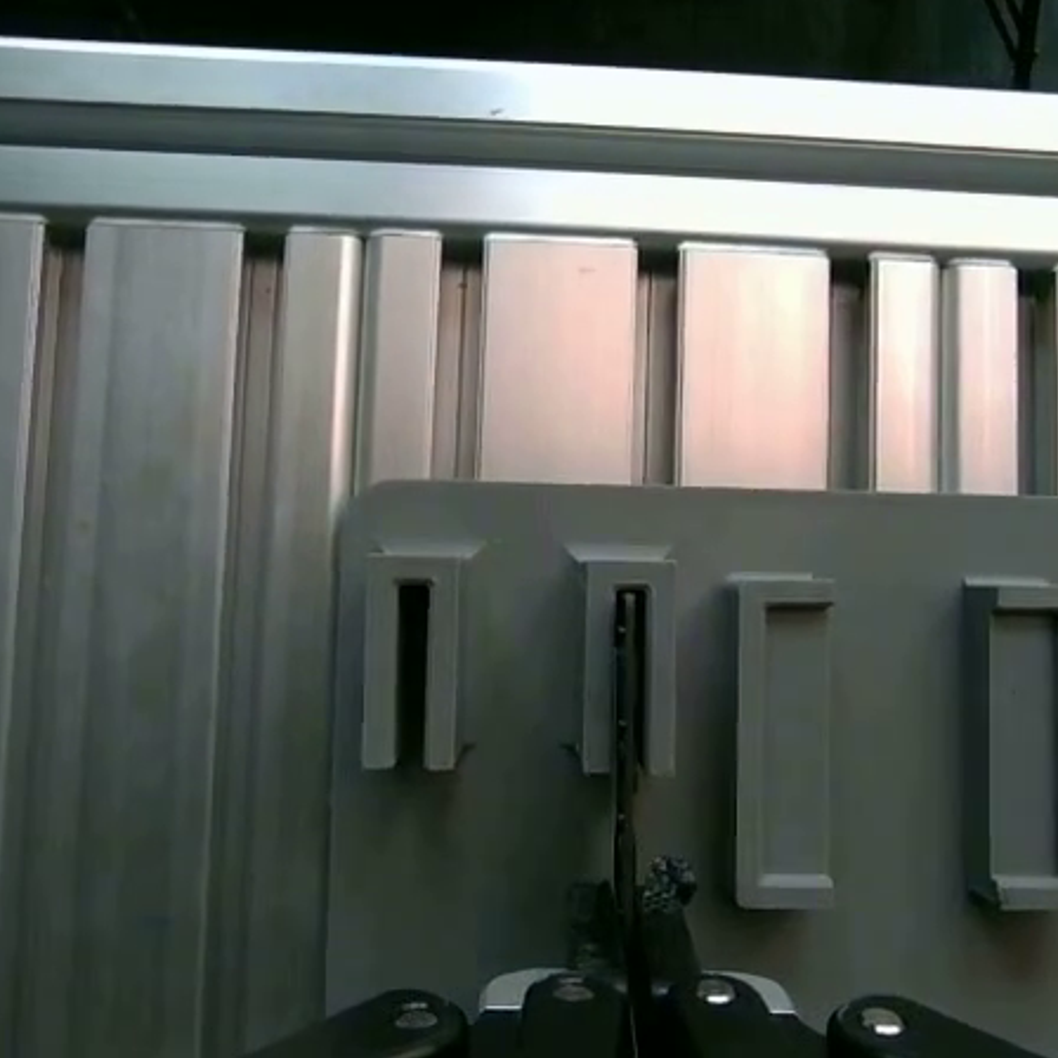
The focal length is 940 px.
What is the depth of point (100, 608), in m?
0.180
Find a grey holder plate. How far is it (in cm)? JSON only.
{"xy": [917, 697], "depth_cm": 17.9}
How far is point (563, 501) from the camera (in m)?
0.179
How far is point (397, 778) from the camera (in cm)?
17.5
